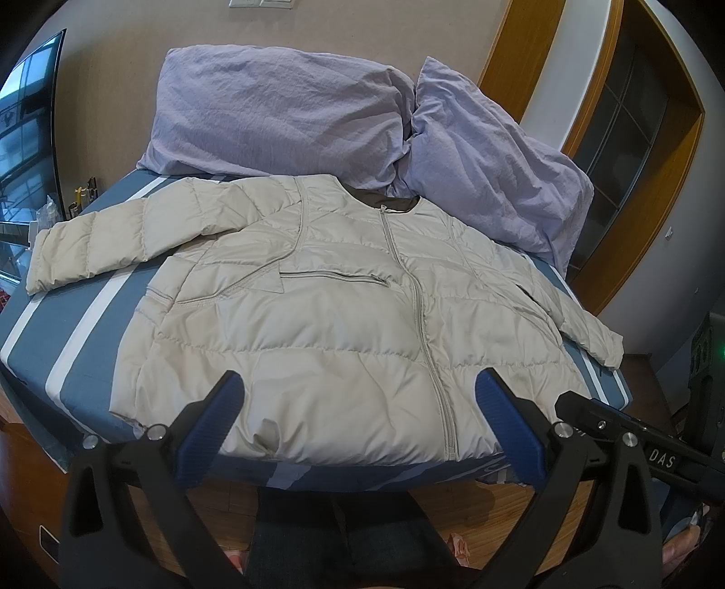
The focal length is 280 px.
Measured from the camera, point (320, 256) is 0.328 m away.
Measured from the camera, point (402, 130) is 0.559 m away.
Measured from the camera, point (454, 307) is 0.335 m away.
